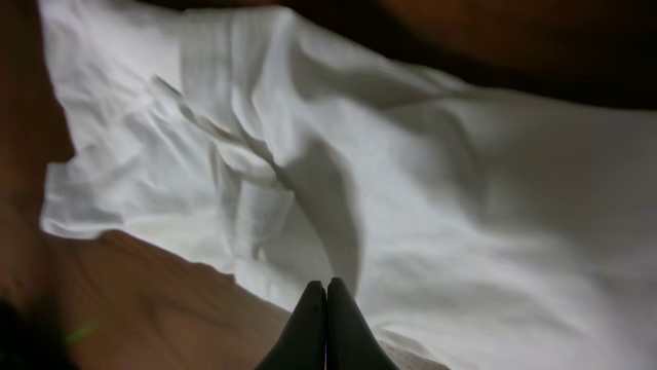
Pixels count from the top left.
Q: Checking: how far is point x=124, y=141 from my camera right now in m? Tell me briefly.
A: 0.235 m from the camera.
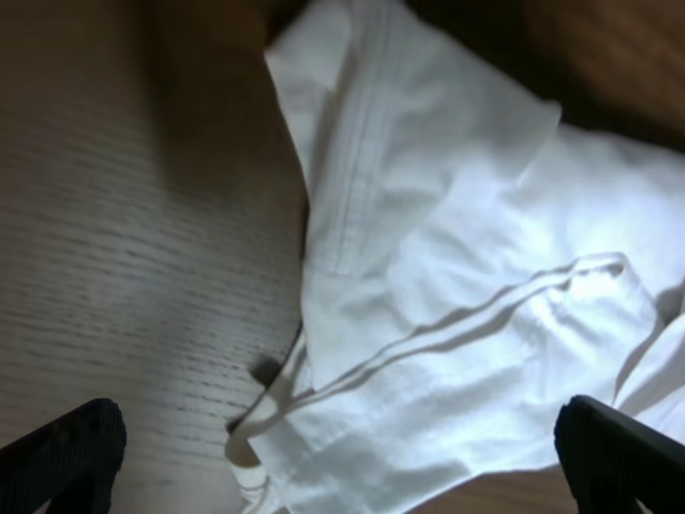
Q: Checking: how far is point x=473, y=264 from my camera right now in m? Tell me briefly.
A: 0.177 m from the camera.
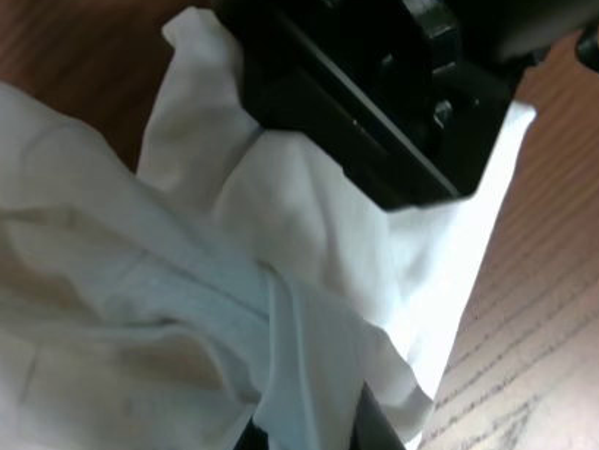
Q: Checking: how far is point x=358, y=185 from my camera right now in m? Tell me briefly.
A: 0.114 m from the camera.
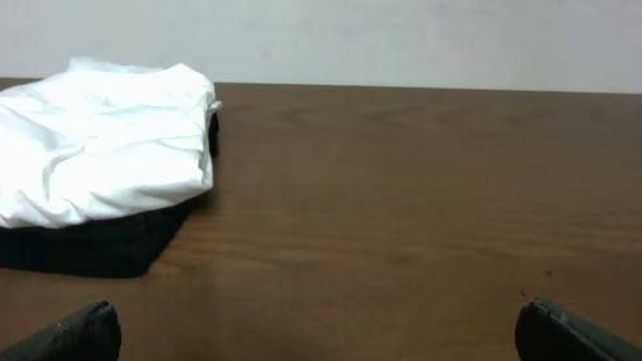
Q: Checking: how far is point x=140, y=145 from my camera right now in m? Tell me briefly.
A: 0.317 m from the camera.
